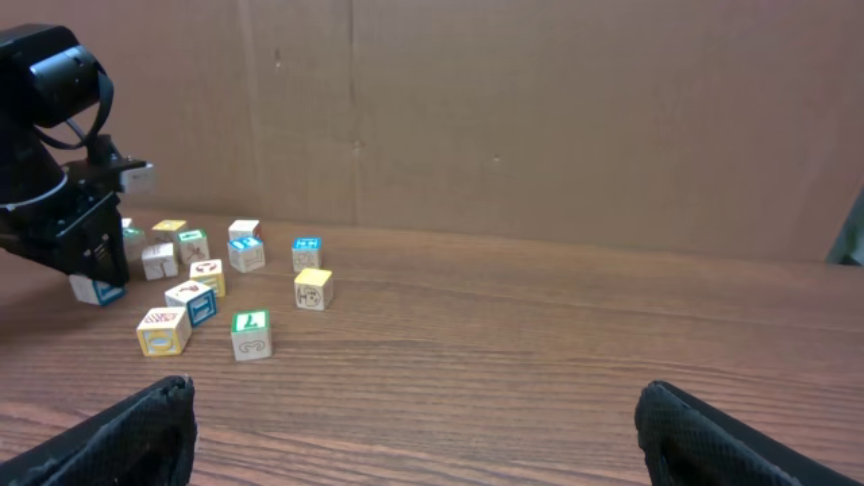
Rotate the picture 90 degrees clockwise: which edge, bottom or top, is the green block at 253,319 now closer to?
Top.
Is the green block at 253,319 more or less of a hazard to an arm working on the right side of the view than to one on the left?
Less.
